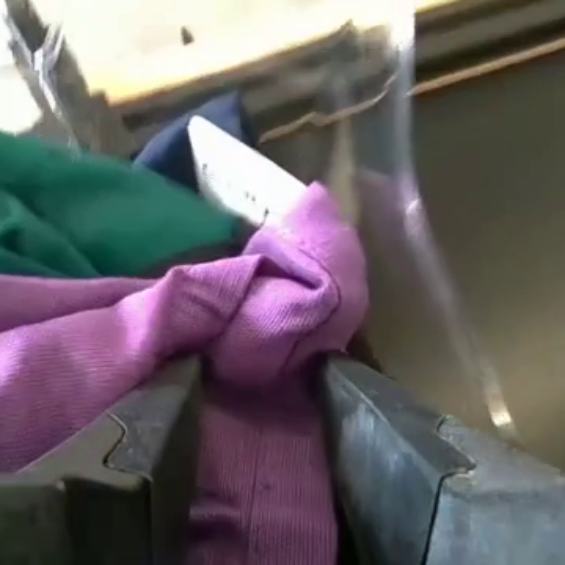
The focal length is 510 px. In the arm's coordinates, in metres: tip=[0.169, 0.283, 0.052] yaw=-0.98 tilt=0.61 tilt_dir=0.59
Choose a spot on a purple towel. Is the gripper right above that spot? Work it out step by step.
Purple towel: at (29, 346)
Going straight down, the gripper lands at: (265, 376)
Gap right in the image ≈ -0.045 m
Gap up in the image ≈ 0.003 m
Image right, in the arm's axes = (cos(yaw), sin(yaw)) = (cos(-0.98), sin(-0.98)) = (0.557, -0.830)
Image up, in the arm's axes = (-sin(yaw), cos(yaw)) = (0.830, 0.557)
Move = gap right × image right + gap up × image up = -0.045 × (0.557, -0.830) + 0.003 × (0.830, 0.557) = (-0.023, 0.039) m
New position = tip + move = (0.169, 0.283) + (-0.023, 0.039) = (0.146, 0.322) m
Length of the move = √((-0.023)² + 0.039²) = 0.045 m
Lined up (within 0.02 m)? 0.045 ≥ 0.02, so no
